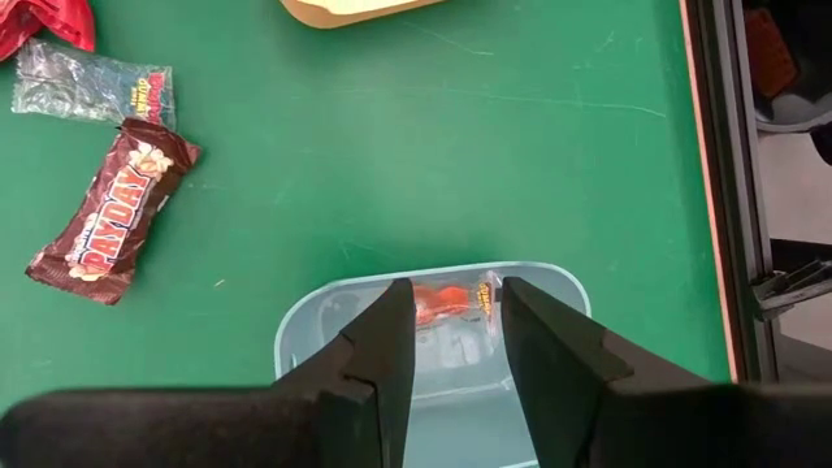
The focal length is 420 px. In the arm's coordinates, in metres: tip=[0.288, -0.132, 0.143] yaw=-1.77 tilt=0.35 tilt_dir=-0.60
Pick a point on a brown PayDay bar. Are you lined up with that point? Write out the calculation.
Brown PayDay bar: at (85, 264)
Where the gripper would land: (396, 255)
Gap right in the picture ≈ -0.160 m
Gap up in the picture ≈ -0.002 m
Picture right, in the arm's axes = (cos(yaw), sin(yaw)) = (cos(-1.77), sin(-1.77)) = (-0.198, -0.980)
Picture up, in the arm's axes = (-sin(yaw), cos(yaw)) = (0.980, -0.198)
Move = gap right × picture right + gap up × picture up = -0.160 × (-0.198, -0.980) + (-0.002) × (0.980, -0.198) = (0.030, 0.157) m
Goal = tip + move = (0.288, -0.132) + (0.030, 0.157) = (0.318, 0.025) m
Length of the move = √(0.030² + 0.157²) = 0.160 m
Lined up (within 0.02 m)? 0.160 ≥ 0.02, so no
